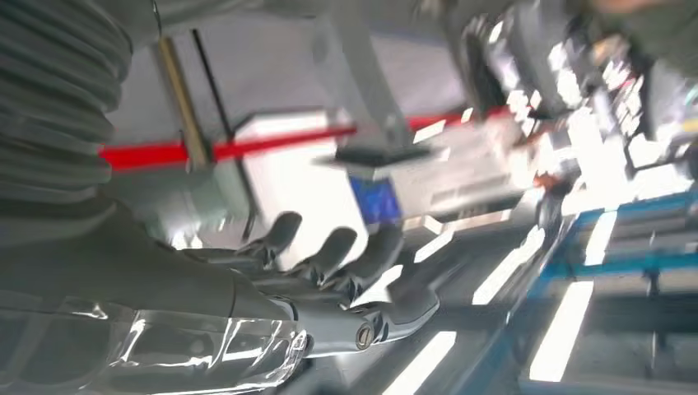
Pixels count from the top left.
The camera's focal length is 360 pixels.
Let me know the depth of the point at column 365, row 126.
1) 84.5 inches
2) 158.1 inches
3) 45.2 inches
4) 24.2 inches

3) 45.2 inches

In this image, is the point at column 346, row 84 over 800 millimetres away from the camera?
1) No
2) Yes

2) Yes

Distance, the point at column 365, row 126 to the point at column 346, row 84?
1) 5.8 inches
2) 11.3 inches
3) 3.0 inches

1) 5.8 inches

